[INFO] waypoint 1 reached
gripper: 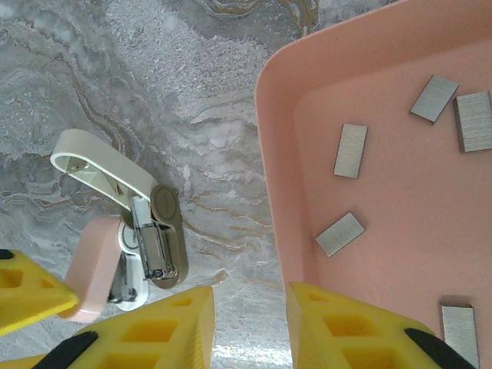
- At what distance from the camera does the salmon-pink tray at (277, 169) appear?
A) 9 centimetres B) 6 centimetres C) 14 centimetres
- C
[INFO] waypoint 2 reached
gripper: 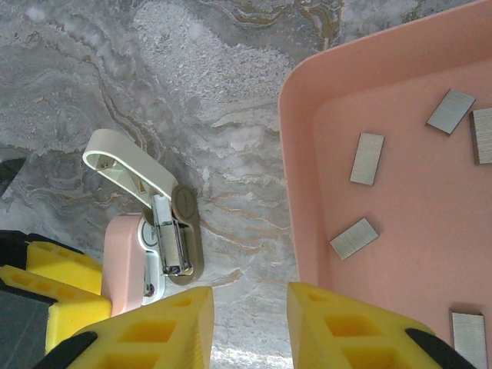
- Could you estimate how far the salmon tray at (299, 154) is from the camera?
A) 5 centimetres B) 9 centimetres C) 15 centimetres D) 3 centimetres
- C
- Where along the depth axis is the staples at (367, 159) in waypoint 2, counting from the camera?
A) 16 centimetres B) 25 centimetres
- A
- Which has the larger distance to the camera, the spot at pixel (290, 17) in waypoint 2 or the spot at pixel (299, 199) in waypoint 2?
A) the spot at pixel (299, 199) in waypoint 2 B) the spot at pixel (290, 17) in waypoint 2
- B
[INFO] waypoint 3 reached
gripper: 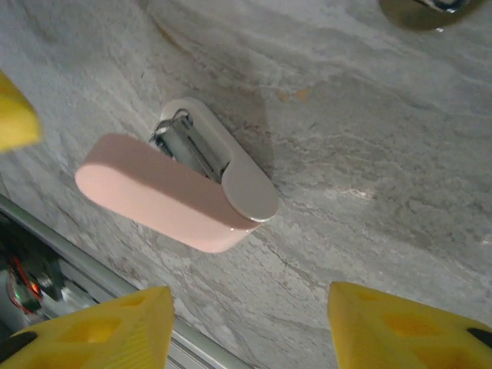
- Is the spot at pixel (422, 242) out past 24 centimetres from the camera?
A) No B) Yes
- A
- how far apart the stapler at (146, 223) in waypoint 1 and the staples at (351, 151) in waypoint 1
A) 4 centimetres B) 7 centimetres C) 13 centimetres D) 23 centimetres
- C
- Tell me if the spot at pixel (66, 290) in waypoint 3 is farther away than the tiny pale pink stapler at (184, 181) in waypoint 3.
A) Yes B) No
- A
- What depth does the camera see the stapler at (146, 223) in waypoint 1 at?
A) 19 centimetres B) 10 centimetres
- A
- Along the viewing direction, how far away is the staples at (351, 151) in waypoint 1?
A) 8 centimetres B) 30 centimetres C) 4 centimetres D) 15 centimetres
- D
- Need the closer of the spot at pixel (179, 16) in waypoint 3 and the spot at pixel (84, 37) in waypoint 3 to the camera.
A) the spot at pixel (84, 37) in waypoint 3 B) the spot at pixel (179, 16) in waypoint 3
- B
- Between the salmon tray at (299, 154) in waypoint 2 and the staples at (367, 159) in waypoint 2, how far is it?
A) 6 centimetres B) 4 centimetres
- B
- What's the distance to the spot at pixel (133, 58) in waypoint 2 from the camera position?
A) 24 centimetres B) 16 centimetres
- A
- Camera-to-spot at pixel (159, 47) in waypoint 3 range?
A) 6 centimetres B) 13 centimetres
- B
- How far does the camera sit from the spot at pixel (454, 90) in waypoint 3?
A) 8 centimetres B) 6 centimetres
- A
